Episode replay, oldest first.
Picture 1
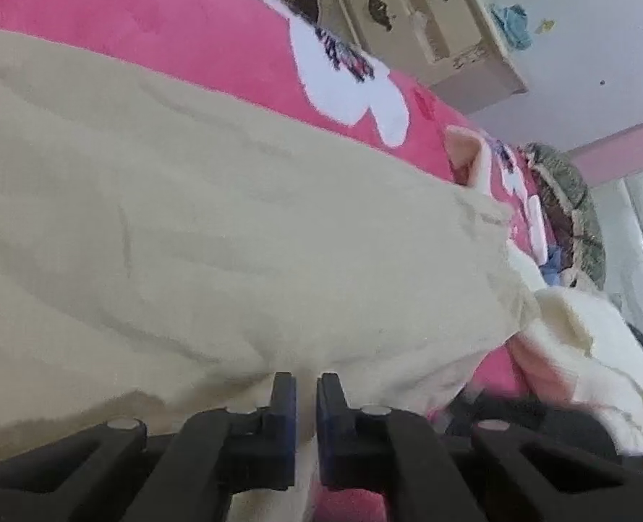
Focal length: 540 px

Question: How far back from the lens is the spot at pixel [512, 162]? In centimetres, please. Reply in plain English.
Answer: Looking through the camera, the spot at pixel [512, 162] is about 98.0 cm away.

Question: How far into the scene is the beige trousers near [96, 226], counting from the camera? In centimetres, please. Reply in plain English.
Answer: Relative to the camera, the beige trousers near [96, 226] sits at a depth of 16.0 cm.

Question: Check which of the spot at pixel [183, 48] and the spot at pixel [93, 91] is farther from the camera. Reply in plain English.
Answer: Between the spot at pixel [93, 91] and the spot at pixel [183, 48], the one that lies farther from the camera is the spot at pixel [183, 48].

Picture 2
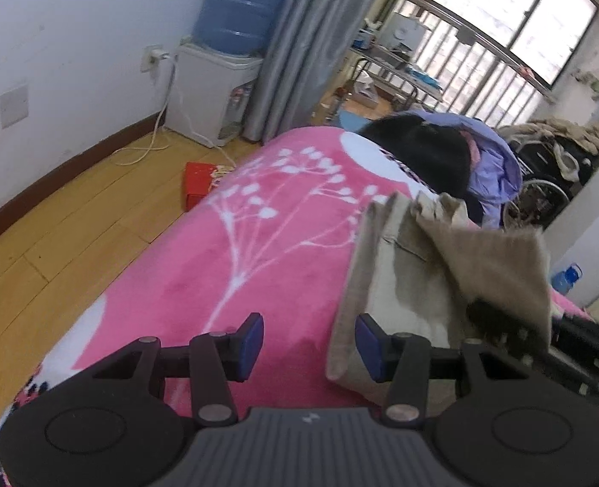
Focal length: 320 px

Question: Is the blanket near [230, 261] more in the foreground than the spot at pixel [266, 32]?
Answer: Yes.

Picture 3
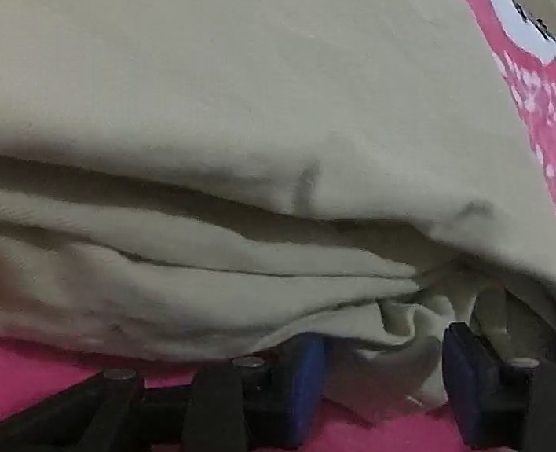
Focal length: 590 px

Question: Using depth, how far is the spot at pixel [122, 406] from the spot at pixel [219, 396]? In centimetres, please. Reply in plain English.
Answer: The distance from the spot at pixel [122, 406] to the spot at pixel [219, 396] is 1.6 cm.

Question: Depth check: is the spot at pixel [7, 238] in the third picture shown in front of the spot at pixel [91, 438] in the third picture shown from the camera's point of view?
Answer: No.

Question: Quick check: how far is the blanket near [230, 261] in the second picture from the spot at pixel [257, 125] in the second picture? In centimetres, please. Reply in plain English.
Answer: Going straight from the blanket near [230, 261] in the second picture to the spot at pixel [257, 125] in the second picture covers 111.2 cm.

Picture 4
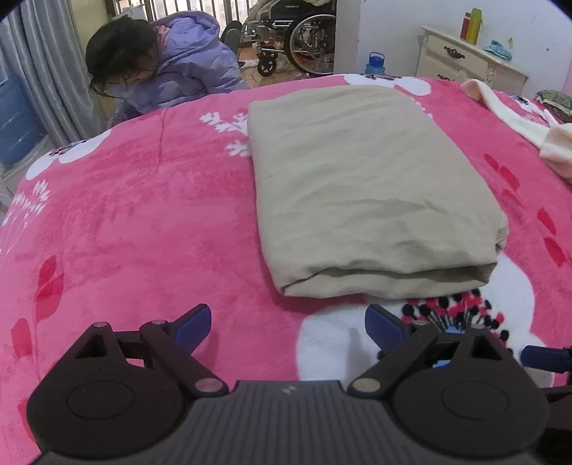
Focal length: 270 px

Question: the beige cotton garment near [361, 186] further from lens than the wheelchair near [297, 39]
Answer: No.

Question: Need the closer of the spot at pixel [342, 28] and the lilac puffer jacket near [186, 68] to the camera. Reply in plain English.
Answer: Checking the spot at pixel [342, 28] against the lilac puffer jacket near [186, 68], the one with less depth is the lilac puffer jacket near [186, 68].

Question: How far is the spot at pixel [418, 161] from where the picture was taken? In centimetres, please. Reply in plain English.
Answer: From the viewpoint of this photo, the spot at pixel [418, 161] is 22.5 cm away.

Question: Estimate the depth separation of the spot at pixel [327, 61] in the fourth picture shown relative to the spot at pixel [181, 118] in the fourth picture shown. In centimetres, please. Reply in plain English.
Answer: Along the optical axis, the spot at pixel [327, 61] in the fourth picture shown is offset behind the spot at pixel [181, 118] in the fourth picture shown by 120.0 cm.

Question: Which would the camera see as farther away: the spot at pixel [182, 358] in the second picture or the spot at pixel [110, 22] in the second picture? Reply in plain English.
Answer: Ranking the spot at pixel [182, 358] in the second picture and the spot at pixel [110, 22] in the second picture by depth, the farther comes out as the spot at pixel [110, 22] in the second picture.

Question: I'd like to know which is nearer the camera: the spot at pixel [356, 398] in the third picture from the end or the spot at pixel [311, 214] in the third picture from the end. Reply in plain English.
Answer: Of the two, the spot at pixel [356, 398] in the third picture from the end and the spot at pixel [311, 214] in the third picture from the end, the one nearest the camera is the spot at pixel [356, 398] in the third picture from the end.

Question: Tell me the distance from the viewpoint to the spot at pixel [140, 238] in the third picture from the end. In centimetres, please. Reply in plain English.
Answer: The spot at pixel [140, 238] in the third picture from the end lies at roughly 78.0 cm from the camera.

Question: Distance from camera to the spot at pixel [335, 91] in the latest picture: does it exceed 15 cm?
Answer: Yes.

